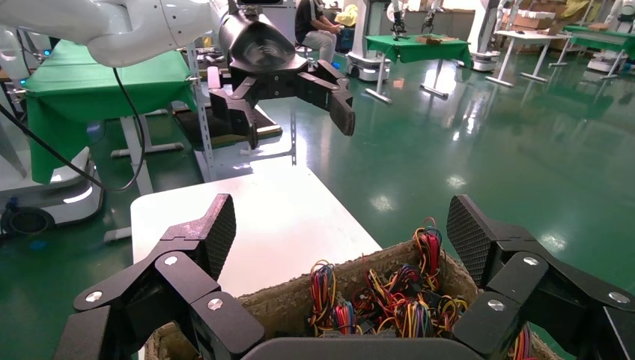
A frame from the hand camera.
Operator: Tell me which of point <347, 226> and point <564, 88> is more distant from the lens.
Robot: Farther: point <564, 88>
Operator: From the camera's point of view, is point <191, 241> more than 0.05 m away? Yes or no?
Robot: yes
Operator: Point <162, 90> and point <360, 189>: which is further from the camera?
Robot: Point <360, 189> lies farther out.
